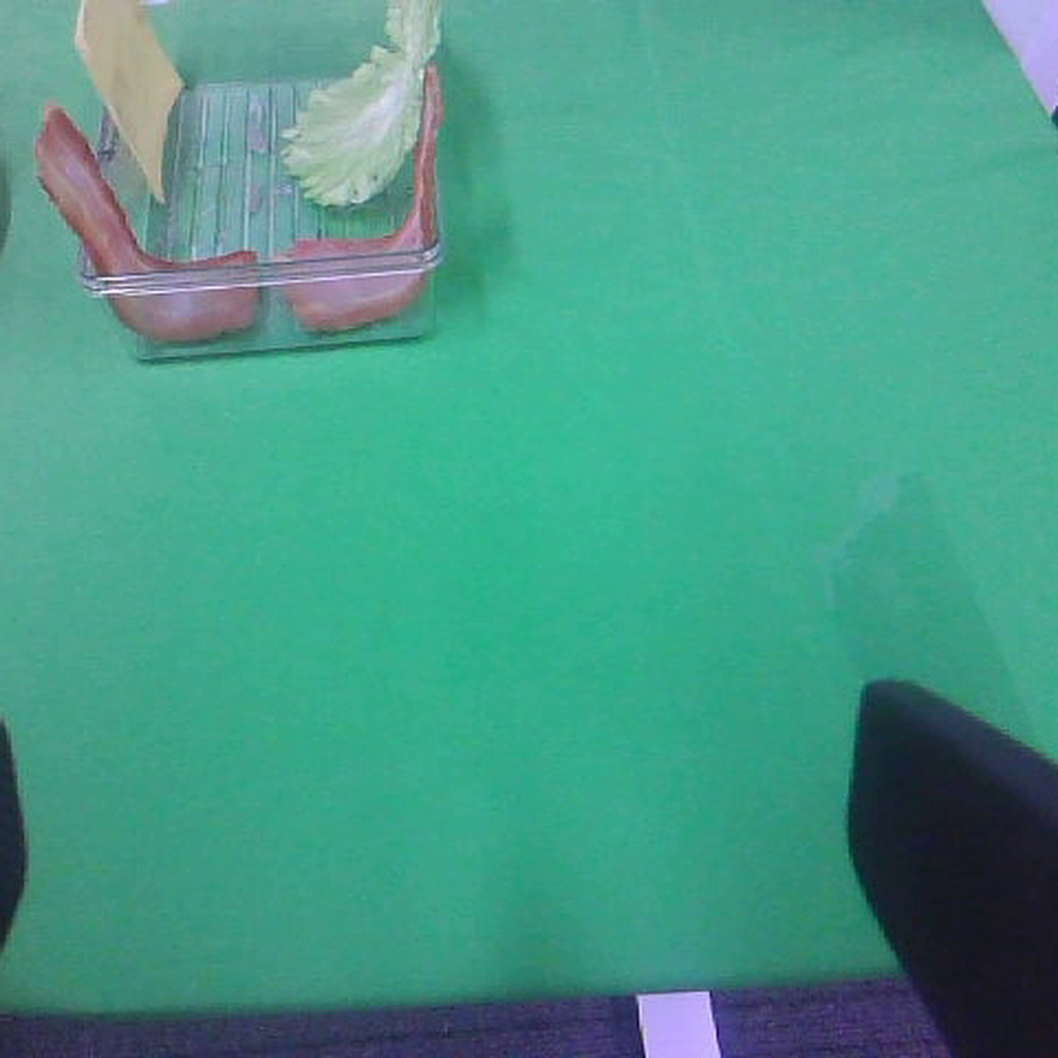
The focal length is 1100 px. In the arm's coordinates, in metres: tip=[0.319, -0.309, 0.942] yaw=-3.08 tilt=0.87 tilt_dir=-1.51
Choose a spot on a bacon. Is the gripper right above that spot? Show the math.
Bacon: pixel (69, 170)
Where the gripper would land: (403, 973)
Offset right in the image ≈ -0.119 m
Offset up in the image ≈ 0.260 m
Image right, in the arm's axes = (cos(yaw), sin(yaw)) = (cos(-3.08), sin(-3.08)) = (-0.998, -0.062)
Image up, in the arm's axes = (-sin(yaw), cos(yaw)) = (0.062, -0.998)
Move = offset right × image right + offset up × image up = -0.119 × (-0.998, -0.062) + 0.260 × (0.062, -0.998) = (0.135, -0.252) m
Target = tip + move = (0.319, -0.309) + (0.135, -0.252) = (0.454, -0.561) m
Distance to move = √(0.135² + (-0.252)²) = 0.286 m
Lined up (within 0.02 m)? 0.286 ≥ 0.02, so no
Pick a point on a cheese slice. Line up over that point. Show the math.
Cheese slice: pixel (133, 71)
Where the gripper would land: (403, 973)
Offset right in the image ≈ -0.117 m
Offset up in the image ≈ 0.360 m
Image right, in the arm's axes = (cos(yaw), sin(yaw)) = (cos(-3.08), sin(-3.08)) = (-0.998, -0.062)
Image up, in the arm's axes = (-sin(yaw), cos(yaw)) = (0.062, -0.998)
Move = offset right × image right + offset up × image up = -0.117 × (-0.998, -0.062) + 0.360 × (0.062, -0.998) = (0.139, -0.352) m
Target = tip + move = (0.319, -0.309) + (0.139, -0.352) = (0.458, -0.661) m
Distance to move = √(0.139² + (-0.352)²) = 0.378 m
Lined up already (within 0.02 m)? 0.378 ≥ 0.02, so no
